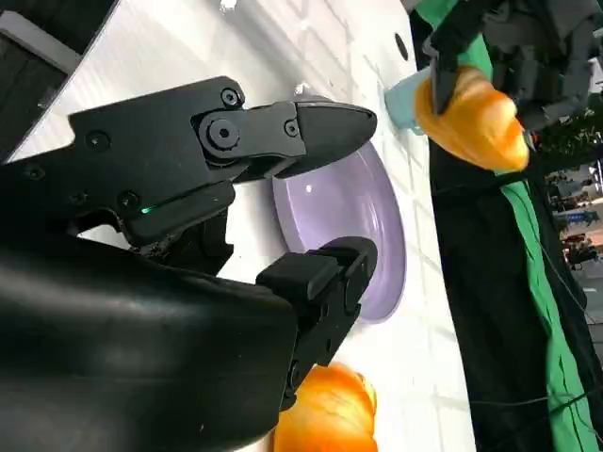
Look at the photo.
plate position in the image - (363, 227)
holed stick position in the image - Holed stick not found
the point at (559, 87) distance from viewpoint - 26 cm
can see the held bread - 1
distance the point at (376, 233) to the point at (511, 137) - 17 cm
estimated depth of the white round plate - Not in this picture
